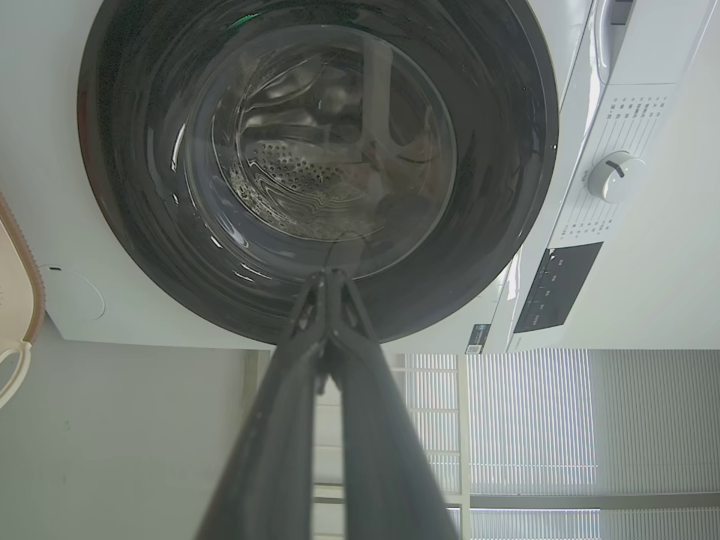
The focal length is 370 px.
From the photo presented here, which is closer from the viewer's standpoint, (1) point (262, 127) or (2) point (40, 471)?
(1) point (262, 127)

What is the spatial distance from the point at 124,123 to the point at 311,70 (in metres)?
0.207

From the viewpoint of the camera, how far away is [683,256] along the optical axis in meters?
0.560

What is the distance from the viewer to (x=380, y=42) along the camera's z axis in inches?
14.22

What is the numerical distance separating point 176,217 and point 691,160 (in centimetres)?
63.2

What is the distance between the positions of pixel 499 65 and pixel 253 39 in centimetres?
24.3

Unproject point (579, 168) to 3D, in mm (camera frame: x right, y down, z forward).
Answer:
(255, -119, 441)

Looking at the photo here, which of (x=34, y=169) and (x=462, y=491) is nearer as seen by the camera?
(x=34, y=169)

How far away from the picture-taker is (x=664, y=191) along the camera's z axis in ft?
1.590

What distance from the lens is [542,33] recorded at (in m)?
0.327

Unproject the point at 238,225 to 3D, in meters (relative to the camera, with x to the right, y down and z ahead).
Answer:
(-0.170, -0.062, 0.503)

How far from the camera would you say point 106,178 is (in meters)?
0.388

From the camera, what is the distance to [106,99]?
34.5cm

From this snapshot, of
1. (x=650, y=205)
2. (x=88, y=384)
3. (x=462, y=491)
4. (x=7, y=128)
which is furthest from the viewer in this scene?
(x=462, y=491)

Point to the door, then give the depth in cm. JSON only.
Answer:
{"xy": [142, 226], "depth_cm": 42.0}

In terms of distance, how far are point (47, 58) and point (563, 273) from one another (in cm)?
68.1

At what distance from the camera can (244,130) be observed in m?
0.445

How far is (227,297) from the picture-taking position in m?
0.493
